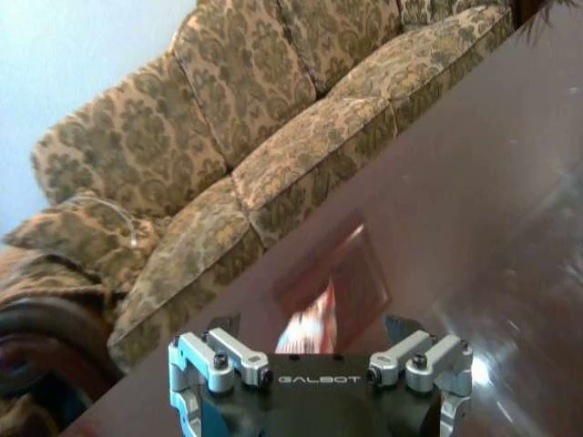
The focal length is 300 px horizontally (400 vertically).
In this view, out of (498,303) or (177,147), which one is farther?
(177,147)

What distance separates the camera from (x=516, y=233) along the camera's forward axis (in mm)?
297

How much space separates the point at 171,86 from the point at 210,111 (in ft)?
0.623

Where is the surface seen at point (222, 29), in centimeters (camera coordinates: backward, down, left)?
(-137.3, -67.7, 33.2)

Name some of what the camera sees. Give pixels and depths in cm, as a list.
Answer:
- glossy table (473, 228): 33.1 cm

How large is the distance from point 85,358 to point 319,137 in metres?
0.899

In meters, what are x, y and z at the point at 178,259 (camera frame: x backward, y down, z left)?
(-0.948, 0.087, 0.371)

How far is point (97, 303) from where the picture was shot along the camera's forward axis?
0.939 meters

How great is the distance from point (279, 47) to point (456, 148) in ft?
3.802

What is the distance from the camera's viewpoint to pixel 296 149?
1.012m

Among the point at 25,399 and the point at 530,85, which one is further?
the point at 25,399

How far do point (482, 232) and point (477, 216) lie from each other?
0.026 metres

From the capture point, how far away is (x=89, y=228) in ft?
3.342

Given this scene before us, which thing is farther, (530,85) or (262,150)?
(262,150)

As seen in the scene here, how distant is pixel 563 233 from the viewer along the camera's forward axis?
0.889 ft

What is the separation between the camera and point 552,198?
0.993 feet

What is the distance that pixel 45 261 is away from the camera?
963 millimetres

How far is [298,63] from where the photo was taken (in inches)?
57.06
